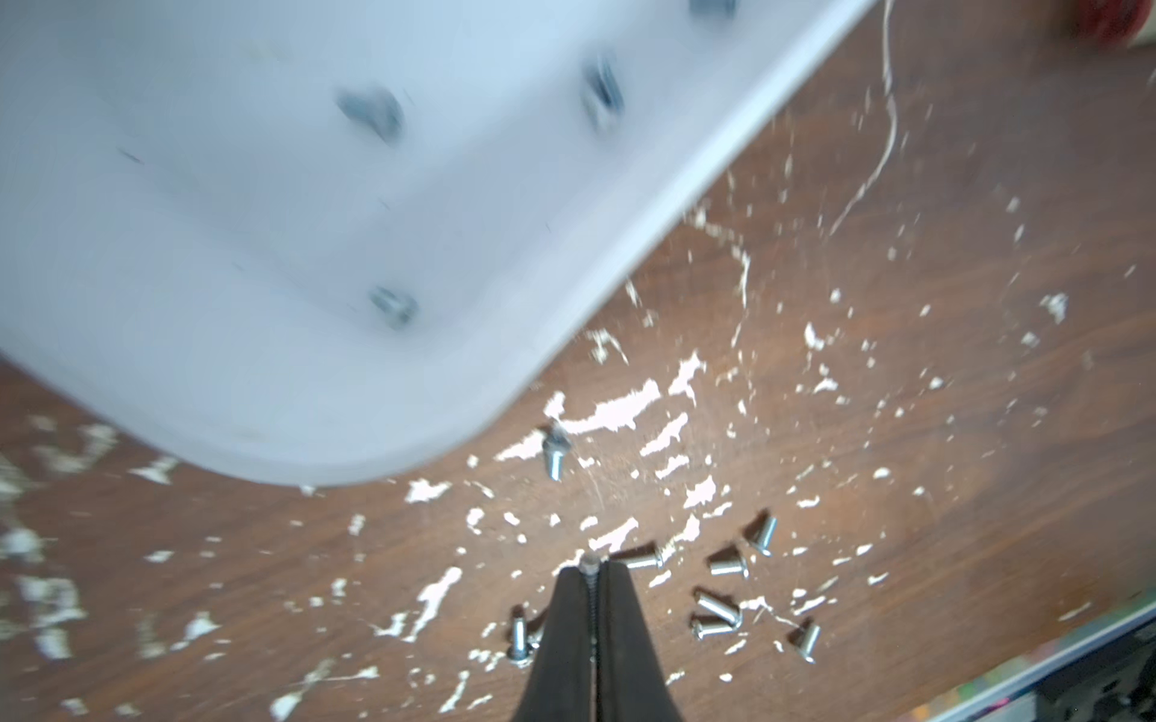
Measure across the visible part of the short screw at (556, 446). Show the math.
Actual size ≈ 1.6 cm
Endpoints: (547, 472), (562, 430)
Apparent size = √((562 - 547)² + (472 - 430)²) = 45 px
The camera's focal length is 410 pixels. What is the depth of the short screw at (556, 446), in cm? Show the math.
Distance = focal length × actual size / apparent size = 410 × 1.6 / 45 = 14.6 cm
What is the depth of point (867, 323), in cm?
17.8
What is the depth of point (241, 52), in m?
0.116
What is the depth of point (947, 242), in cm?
17.9
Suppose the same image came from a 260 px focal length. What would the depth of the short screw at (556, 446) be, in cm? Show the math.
Distance = focal length × actual size / apparent size = 260 × 1.6 / 45 = 9.2 cm
